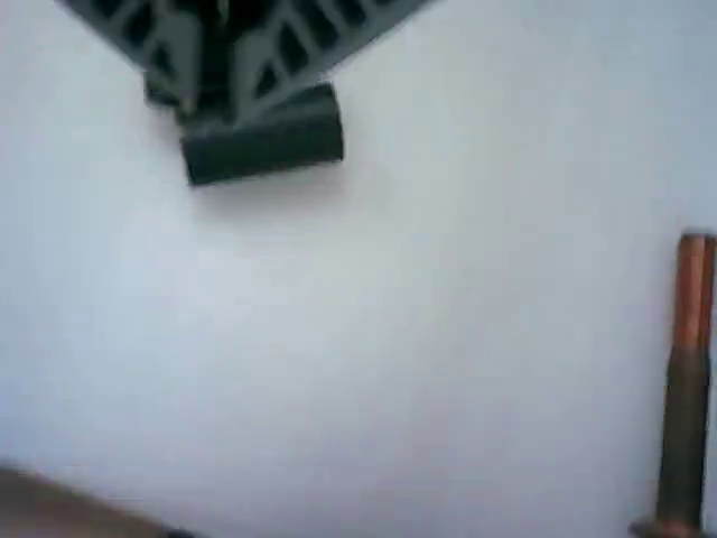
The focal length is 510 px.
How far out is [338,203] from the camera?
27.5 cm

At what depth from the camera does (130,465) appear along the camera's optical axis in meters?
0.264

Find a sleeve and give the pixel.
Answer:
(263, 147)

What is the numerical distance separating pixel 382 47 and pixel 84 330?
22.0cm

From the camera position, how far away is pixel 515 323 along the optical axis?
0.274 meters

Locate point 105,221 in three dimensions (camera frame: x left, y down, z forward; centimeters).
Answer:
(13.1, -2.1, 27.2)

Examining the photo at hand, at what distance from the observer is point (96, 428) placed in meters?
0.265

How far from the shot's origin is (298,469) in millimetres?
266

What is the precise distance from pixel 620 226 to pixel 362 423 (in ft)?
0.575

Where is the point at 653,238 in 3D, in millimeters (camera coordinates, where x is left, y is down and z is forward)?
(-164, -12, 279)

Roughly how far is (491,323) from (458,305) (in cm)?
2.0

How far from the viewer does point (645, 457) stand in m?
0.272

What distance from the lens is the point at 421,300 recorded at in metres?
0.273

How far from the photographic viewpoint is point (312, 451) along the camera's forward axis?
10.50 inches

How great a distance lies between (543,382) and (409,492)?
92 millimetres
